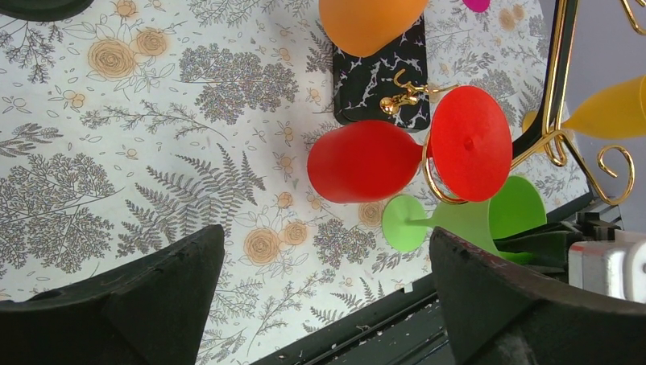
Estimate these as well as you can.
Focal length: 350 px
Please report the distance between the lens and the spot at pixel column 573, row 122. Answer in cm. 53
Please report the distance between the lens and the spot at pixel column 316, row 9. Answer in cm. 44
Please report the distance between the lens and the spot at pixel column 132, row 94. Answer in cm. 34
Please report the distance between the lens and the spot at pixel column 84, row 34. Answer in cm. 33
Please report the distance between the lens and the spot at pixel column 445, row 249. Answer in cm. 13
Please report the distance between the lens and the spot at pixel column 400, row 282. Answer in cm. 45
